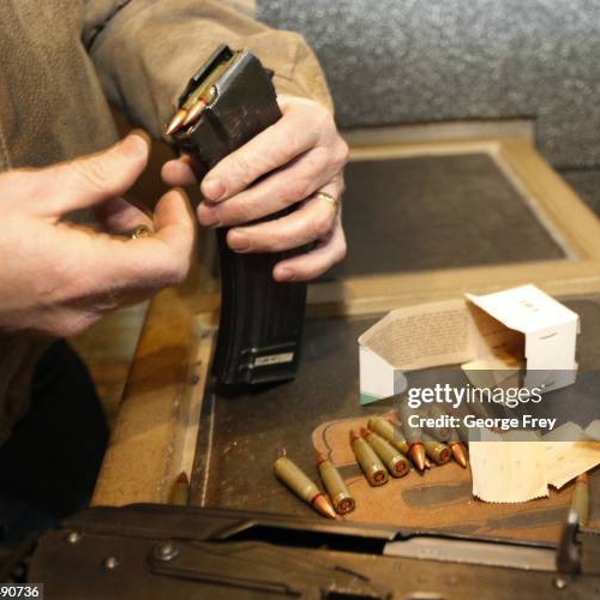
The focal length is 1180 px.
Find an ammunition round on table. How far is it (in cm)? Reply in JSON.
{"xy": [303, 486], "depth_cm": 70.3}
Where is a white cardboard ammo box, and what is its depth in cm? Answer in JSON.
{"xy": [472, 342], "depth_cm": 78.9}
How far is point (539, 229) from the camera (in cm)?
100.9
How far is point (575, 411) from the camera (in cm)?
74.2
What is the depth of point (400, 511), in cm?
69.2
